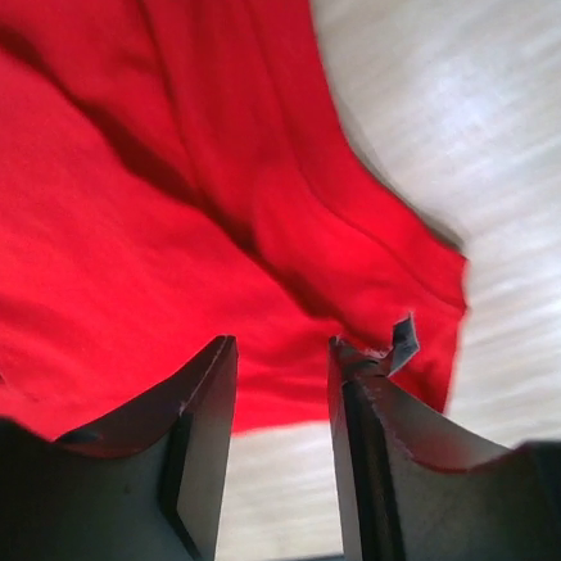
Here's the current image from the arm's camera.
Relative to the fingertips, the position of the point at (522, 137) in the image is higher.
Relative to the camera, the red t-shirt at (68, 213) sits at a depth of 22.5 cm.
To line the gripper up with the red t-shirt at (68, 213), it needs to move 9.7 cm to the left.
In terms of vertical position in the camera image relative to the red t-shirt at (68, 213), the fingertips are further down.
